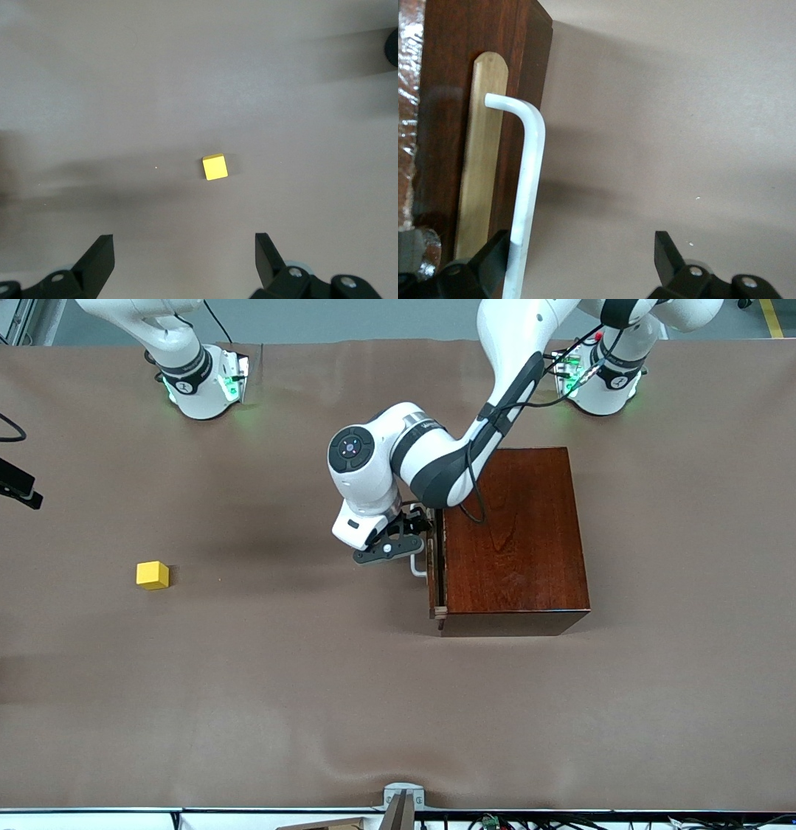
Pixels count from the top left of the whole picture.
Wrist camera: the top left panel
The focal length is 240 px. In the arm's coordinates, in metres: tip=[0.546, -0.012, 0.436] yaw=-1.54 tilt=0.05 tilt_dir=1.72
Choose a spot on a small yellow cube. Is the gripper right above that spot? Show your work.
Small yellow cube: at (214, 167)
Going straight down, the gripper lands at: (204, 153)
Offset right in the image ≈ 0.026 m
Offset up in the image ≈ -0.027 m
Image right, in the arm's axes = (cos(yaw), sin(yaw)) = (cos(-1.54), sin(-1.54)) = (0.031, -1.000)
Image up, in the arm's axes = (-sin(yaw), cos(yaw)) = (1.000, 0.031)
Move = offset right × image right + offset up × image up = 0.026 × (0.031, -1.000) + (-0.027) × (1.000, 0.031) = (-0.026, -0.027) m
New position = tip + move = (0.546, -0.012) + (-0.026, -0.027) = (0.520, -0.039) m
Length of the move = √((-0.026)² + (-0.027)²) = 0.037 m
Lined up (within 0.02 m)? 0.037 ≥ 0.02, so no
